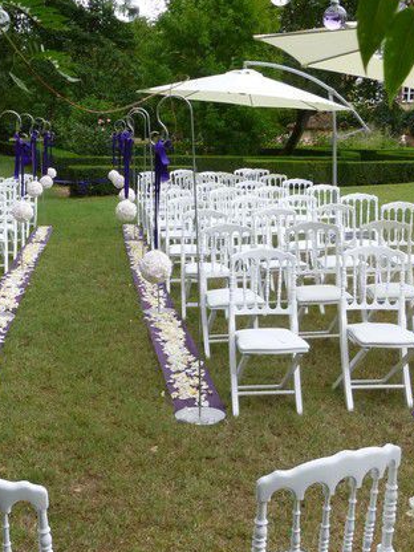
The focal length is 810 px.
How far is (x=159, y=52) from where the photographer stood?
21.4 meters

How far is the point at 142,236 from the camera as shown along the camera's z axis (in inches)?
526

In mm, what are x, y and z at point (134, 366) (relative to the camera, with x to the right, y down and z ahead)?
(-602, 756, 6663)

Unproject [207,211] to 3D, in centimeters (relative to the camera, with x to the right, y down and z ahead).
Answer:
(0, -67, 853)

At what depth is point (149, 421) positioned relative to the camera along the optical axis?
5450mm

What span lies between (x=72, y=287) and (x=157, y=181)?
3840mm

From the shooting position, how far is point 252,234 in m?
7.73

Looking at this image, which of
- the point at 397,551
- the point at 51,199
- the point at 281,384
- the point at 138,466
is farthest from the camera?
the point at 51,199

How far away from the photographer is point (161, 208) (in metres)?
10.4

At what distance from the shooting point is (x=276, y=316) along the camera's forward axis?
8334mm

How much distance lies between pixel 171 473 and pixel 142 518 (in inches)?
23.0

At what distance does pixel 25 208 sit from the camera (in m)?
7.35

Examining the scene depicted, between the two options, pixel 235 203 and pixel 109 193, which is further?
pixel 109 193

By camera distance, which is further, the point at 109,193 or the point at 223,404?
the point at 109,193

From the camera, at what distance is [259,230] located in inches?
351

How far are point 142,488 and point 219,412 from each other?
4.27ft

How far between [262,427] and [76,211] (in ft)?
41.1

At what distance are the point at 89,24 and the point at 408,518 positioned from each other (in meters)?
15.4

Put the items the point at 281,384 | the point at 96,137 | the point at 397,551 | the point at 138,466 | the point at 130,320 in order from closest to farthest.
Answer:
1. the point at 397,551
2. the point at 138,466
3. the point at 281,384
4. the point at 130,320
5. the point at 96,137

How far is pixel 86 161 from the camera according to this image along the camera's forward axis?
81.8 ft

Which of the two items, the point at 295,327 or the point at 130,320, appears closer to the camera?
the point at 295,327

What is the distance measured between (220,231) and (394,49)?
233 inches

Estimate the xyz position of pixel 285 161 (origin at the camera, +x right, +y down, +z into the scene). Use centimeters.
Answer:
(226, -330, 2374)
